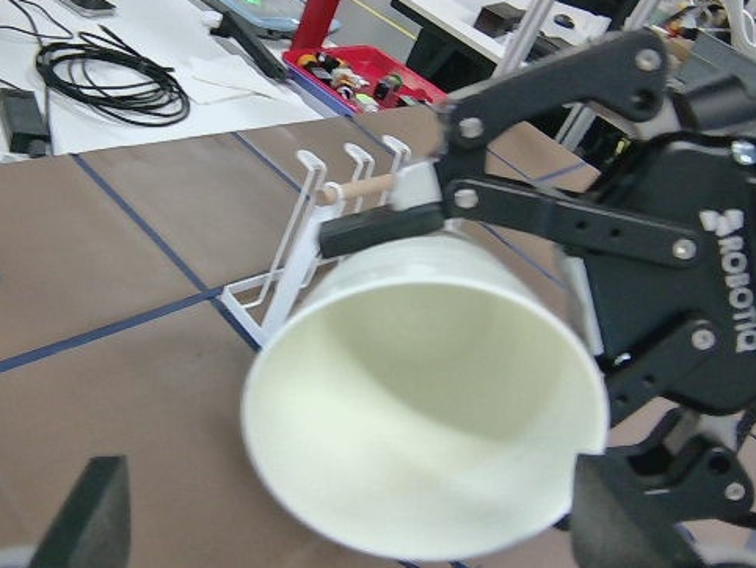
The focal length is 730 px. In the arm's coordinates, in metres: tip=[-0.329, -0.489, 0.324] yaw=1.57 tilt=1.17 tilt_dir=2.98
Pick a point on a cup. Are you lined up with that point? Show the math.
Cup: at (421, 408)
Going straight down, the gripper lands: below the picture
Offset right in the picture ≈ 0.039 m
Offset up in the picture ≈ 0.058 m
Picture right, in the arm's axes = (cos(yaw), sin(yaw)) = (cos(1.57), sin(1.57)) = (0.001, 1.000)
Picture up, in the arm's axes = (-sin(yaw), cos(yaw)) = (-1.000, 0.001)
Move = offset right · picture right + offset up · picture up = 0.039 · (0.001, 1.000) + 0.058 · (-1.000, 0.001) = (-0.058, 0.039) m
Target = tip + move = (-0.329, -0.489) + (-0.058, 0.039) = (-0.387, -0.450) m
Distance to move = √((-0.058)² + 0.039²) = 0.070 m
Lined up (within 0.02 m)? 0.070 ≥ 0.02, so no
